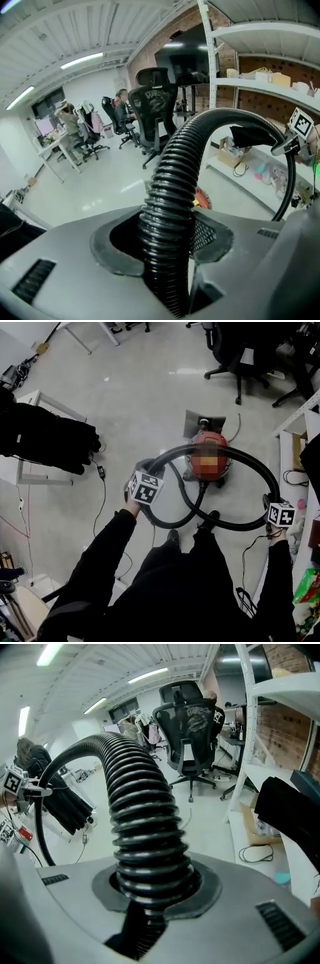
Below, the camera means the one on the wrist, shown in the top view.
How far into the scene is the surface at column 92, row 154, counting from the camera? Reply in plain English.
Answer:
Approximately 2.14 m.
Measure how far the surface at column 116, row 185 and the surface at column 116, row 149 are from each other. Reply in plain English.
Answer:
~1.13 m
How far does the camera sit from the surface at column 123, row 176? Reply in plain English.
Answer:
Approximately 1.35 m.
Quick one: depth of the surface at column 107, row 127? Reply in plain English.
Answer:
The depth is 2.75 m.
Give me the range from the camera to the surface at column 116, row 149. Reply in plain English.
Answer:
Estimated at 2.09 m.
